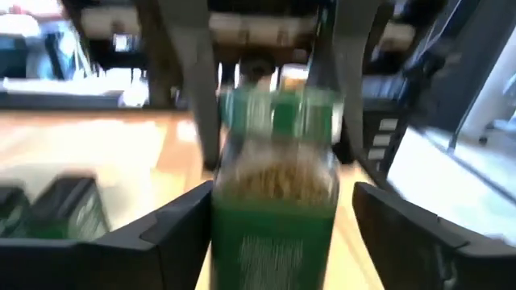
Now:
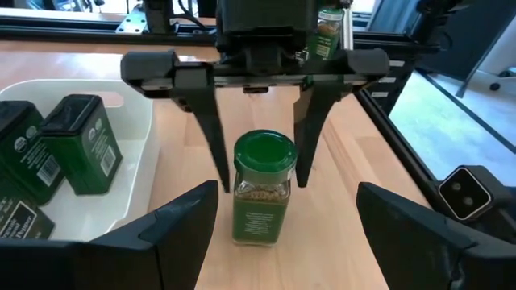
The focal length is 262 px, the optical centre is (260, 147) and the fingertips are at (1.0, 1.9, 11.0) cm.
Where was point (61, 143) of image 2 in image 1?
[46, 228]
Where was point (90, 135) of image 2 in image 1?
[79, 219]
